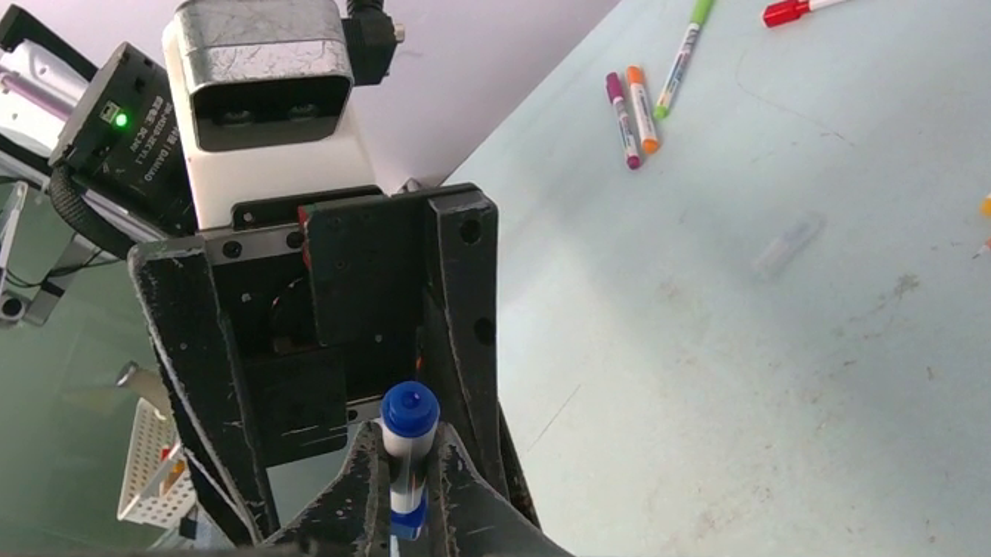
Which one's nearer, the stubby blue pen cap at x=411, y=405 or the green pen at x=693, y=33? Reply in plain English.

The stubby blue pen cap is closer to the camera.

